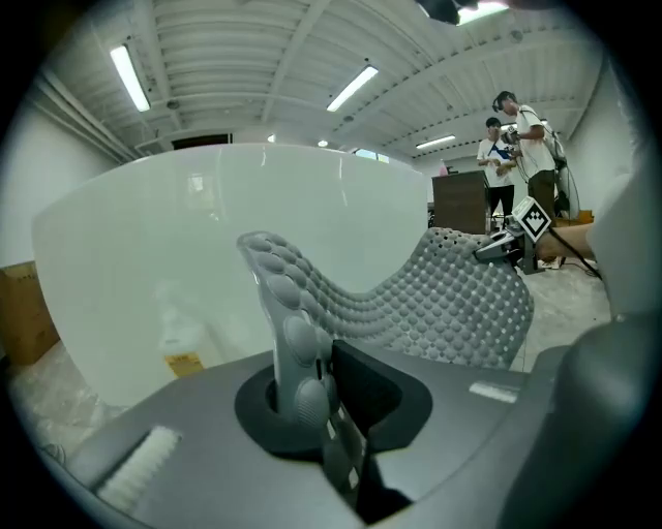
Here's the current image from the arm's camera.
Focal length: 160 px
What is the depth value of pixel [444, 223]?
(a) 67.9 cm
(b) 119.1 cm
b
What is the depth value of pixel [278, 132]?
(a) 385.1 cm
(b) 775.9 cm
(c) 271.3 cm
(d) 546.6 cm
c
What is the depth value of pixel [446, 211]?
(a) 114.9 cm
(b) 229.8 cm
a
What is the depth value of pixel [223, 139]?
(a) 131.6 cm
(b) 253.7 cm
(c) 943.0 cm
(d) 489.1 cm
b
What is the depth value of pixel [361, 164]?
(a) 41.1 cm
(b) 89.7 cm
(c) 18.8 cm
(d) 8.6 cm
a
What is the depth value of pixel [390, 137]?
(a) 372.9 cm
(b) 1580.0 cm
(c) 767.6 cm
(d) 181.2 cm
a
